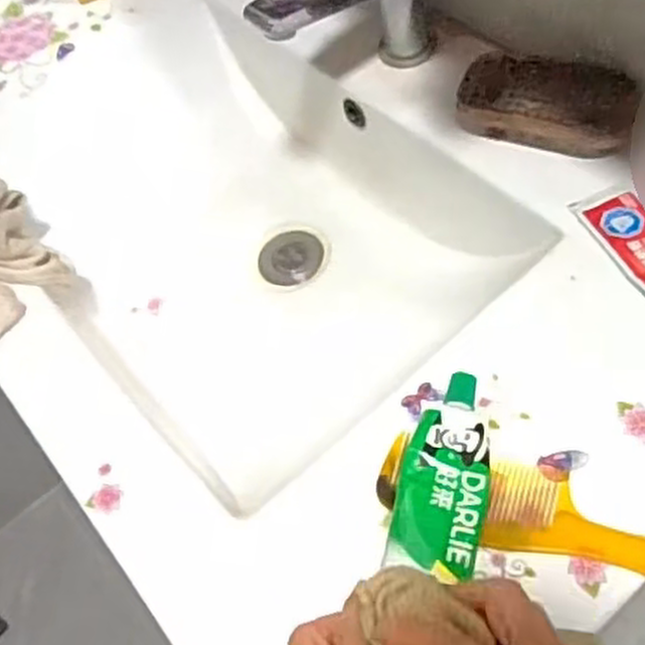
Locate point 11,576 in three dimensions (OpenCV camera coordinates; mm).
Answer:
(-499, 406, 1322)

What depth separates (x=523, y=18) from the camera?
0.605 metres

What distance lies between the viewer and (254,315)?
736 mm

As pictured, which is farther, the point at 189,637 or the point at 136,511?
the point at 136,511

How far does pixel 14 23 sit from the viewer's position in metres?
0.797

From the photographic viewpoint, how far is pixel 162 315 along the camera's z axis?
0.741 meters

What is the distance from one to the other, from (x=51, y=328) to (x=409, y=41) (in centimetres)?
36.5

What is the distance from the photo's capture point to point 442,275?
0.686 meters

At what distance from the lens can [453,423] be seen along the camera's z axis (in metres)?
0.455

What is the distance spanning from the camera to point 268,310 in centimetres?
73.6

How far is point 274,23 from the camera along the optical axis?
55.5cm

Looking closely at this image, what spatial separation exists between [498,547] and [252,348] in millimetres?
338

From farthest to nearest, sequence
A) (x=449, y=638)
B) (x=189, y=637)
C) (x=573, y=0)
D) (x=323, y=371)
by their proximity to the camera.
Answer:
(x=323, y=371)
(x=573, y=0)
(x=189, y=637)
(x=449, y=638)

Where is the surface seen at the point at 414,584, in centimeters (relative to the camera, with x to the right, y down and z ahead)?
(4.5, 12.7, 39.9)

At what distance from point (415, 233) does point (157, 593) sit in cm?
37.7

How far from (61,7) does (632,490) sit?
0.695 meters

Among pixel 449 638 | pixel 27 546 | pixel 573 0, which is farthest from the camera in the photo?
pixel 27 546

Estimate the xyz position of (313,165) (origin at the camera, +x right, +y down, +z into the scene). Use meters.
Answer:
(-0.009, -0.149, 0.752)

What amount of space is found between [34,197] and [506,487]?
51.3 centimetres

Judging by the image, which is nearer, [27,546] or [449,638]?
[449,638]

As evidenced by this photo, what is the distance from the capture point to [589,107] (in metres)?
0.548

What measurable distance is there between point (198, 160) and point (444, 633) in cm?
53.1

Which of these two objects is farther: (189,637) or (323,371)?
(323,371)
